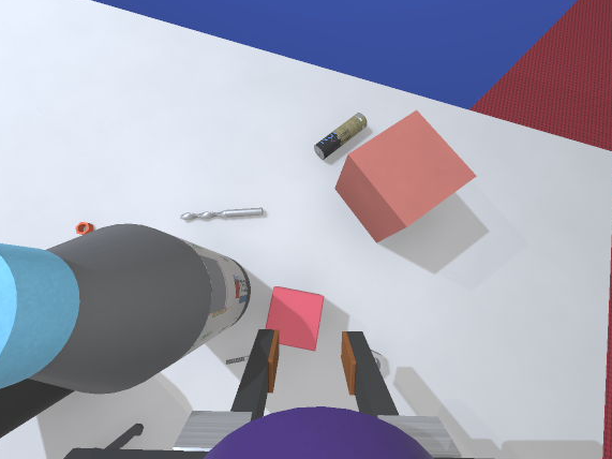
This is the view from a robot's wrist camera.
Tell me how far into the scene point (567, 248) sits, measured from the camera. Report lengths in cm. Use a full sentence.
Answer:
Relative to the camera, point (567, 248) sits at a depth of 20.5 cm.
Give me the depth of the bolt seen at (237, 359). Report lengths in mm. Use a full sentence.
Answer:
In this image, the depth of the bolt seen at (237, 359) is roughly 175 mm.
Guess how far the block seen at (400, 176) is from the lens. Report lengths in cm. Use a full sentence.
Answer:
Relative to the camera, the block seen at (400, 176) sits at a depth of 15.2 cm.
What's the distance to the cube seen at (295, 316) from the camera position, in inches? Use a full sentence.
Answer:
The cube seen at (295, 316) appears at a camera distance of 6.1 in.
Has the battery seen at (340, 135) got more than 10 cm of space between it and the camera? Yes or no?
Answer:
yes
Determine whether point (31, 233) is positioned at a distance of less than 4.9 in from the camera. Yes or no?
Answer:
no
